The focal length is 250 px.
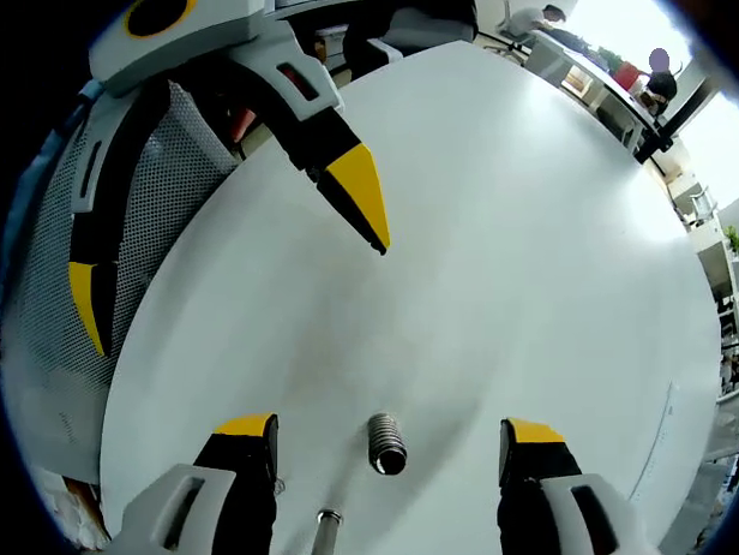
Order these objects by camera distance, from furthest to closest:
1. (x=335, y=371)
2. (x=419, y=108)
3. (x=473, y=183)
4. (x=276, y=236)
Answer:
(x=419, y=108), (x=473, y=183), (x=276, y=236), (x=335, y=371)

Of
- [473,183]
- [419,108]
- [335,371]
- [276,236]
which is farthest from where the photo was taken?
[419,108]

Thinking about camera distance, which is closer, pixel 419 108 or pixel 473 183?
pixel 473 183

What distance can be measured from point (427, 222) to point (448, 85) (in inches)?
8.95

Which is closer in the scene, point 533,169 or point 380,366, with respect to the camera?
point 380,366

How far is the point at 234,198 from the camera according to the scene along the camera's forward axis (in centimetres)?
18.0

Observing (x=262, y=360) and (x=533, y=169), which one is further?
(x=533, y=169)

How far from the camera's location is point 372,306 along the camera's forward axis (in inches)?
6.16

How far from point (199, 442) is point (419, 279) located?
0.195 metres

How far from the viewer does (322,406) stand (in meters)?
0.136

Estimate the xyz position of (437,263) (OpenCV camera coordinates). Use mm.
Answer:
(45, -10, 167)

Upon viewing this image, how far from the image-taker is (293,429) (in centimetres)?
13.1

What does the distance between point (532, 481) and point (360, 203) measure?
14.3cm

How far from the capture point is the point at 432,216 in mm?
179

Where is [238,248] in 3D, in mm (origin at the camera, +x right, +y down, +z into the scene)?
(-95, -23, 167)

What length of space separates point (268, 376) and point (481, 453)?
149 mm

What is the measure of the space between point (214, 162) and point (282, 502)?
0.275 m

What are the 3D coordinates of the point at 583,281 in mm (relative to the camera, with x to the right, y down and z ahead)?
(190, -1, 168)

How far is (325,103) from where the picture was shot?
8.5cm

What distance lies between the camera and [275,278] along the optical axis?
16.1cm

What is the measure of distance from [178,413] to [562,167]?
43.8 cm

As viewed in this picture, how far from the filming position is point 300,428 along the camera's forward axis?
0.430ft

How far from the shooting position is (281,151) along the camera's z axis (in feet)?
0.645
